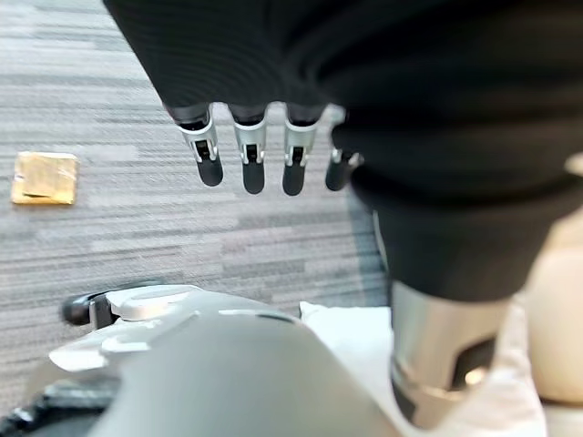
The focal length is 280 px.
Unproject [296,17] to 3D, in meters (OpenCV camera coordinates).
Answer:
(0.000, -0.041, 0.053)

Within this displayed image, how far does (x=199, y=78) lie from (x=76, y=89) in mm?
738

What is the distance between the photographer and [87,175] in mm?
577

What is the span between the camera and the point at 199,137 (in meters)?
0.148

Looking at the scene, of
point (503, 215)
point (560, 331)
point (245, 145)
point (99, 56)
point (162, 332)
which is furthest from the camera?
point (99, 56)

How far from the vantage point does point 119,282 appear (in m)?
0.557

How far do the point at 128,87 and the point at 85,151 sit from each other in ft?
0.579

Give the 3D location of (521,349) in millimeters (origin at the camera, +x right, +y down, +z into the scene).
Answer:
(305, 154, 387)

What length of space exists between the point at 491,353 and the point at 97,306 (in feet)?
1.996

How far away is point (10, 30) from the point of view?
58.7cm

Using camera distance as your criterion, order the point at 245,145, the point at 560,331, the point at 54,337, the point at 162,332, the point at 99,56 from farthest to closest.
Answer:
the point at 99,56 > the point at 54,337 > the point at 560,331 > the point at 162,332 > the point at 245,145

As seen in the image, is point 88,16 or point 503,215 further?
point 88,16

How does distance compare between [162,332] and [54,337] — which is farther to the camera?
[54,337]

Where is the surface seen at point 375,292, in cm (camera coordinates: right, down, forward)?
(19.4, 14.1, 70.6)

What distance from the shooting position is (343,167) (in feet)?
0.507

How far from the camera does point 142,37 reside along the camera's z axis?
0.067 meters

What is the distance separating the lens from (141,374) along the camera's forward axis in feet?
0.629

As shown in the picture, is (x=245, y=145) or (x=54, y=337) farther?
(x=54, y=337)

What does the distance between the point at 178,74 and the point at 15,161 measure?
2.298 feet

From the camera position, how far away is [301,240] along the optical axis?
682 millimetres

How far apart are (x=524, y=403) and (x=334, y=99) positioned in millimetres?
480

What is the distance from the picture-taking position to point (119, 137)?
611mm

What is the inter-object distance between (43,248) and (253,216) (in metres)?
0.400
